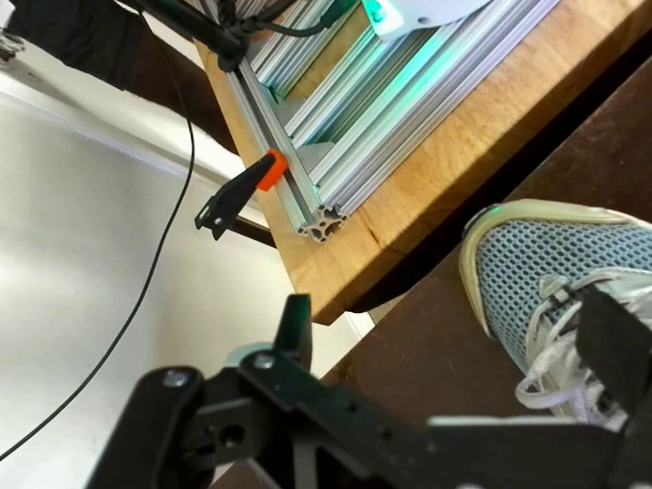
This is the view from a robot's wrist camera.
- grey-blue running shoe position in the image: (527, 271)
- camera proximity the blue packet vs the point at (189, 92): not in this picture
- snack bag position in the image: not visible
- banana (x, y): no banana in view
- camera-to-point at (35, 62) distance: 121.6 cm
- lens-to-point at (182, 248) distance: 106.1 cm
